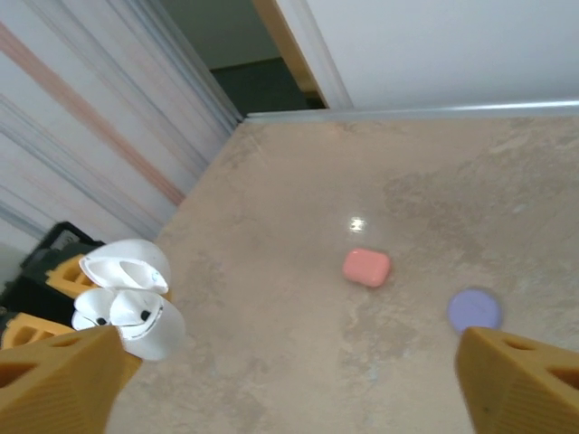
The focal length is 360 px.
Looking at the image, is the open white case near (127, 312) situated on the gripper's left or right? That's left.
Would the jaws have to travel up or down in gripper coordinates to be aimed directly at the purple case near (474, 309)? Move down.
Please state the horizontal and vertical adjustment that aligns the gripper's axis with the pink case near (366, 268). It's 9.4 centimeters right and 18.1 centimeters down in the gripper's frame.
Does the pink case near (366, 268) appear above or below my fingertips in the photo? In the photo, the pink case near (366, 268) is above the fingertips.
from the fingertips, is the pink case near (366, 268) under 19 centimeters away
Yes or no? no
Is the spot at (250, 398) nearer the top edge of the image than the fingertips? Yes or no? No.
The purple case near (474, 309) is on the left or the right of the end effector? Right, no doubt.
